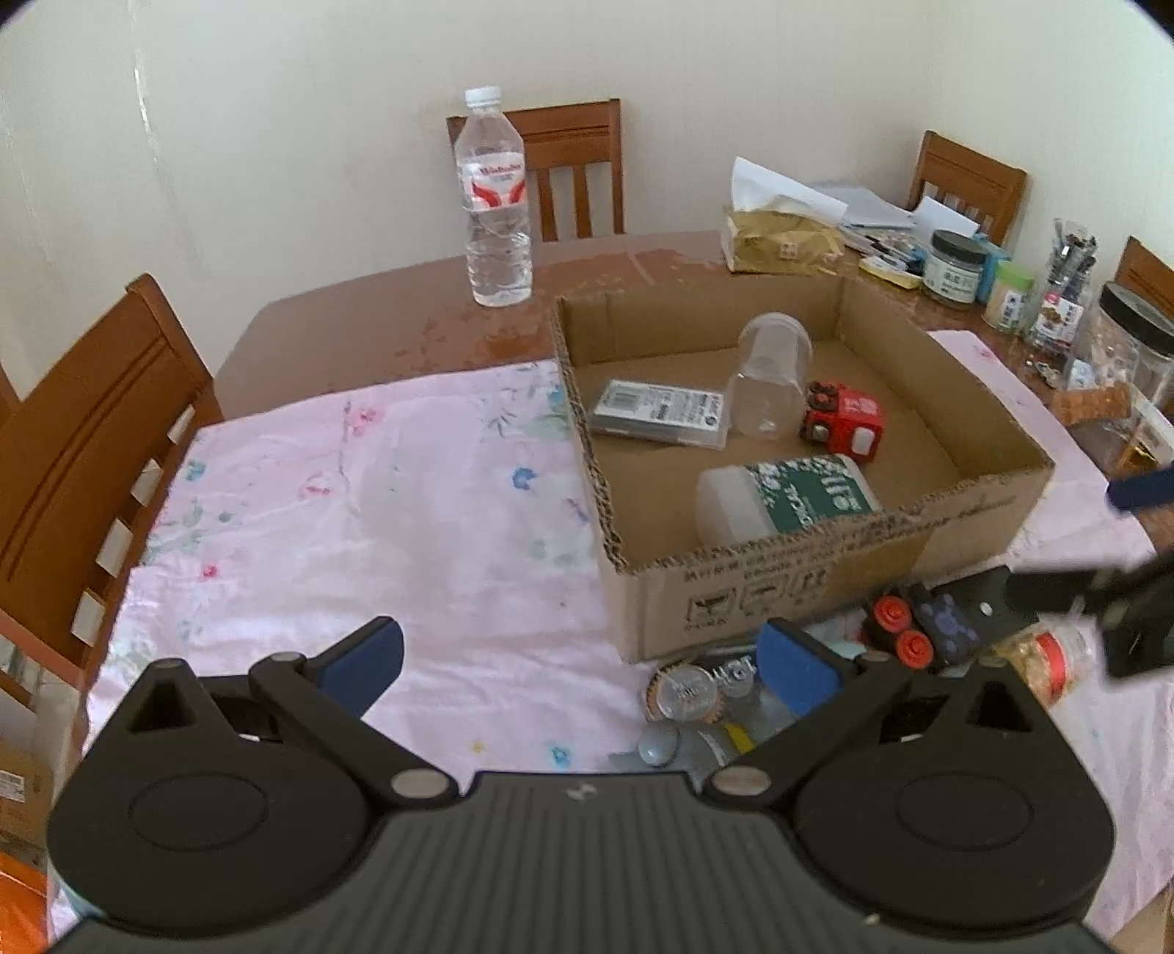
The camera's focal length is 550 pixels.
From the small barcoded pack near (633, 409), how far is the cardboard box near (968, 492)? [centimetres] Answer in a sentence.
The distance from the small barcoded pack near (633, 409) to the cardboard box near (968, 492) is 20.3 centimetres.
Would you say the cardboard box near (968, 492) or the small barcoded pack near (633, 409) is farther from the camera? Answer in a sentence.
Between the cardboard box near (968, 492) and the small barcoded pack near (633, 409), the more distant from the lens is the small barcoded pack.
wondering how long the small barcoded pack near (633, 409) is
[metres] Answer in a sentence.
Measured along its longest side, the small barcoded pack near (633, 409) is about 0.084 metres.
